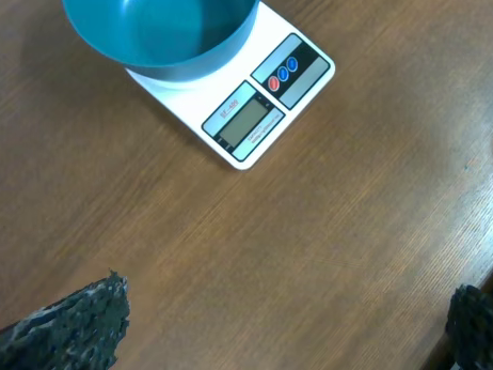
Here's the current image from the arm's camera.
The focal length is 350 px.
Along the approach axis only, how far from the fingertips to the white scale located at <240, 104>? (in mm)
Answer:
Around 277 millimeters
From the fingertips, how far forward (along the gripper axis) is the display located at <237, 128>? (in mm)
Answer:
Around 263 millimeters
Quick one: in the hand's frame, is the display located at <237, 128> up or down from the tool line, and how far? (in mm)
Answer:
37 millimeters down
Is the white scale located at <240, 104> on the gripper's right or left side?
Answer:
Left
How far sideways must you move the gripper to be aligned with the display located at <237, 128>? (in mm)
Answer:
57 millimeters left
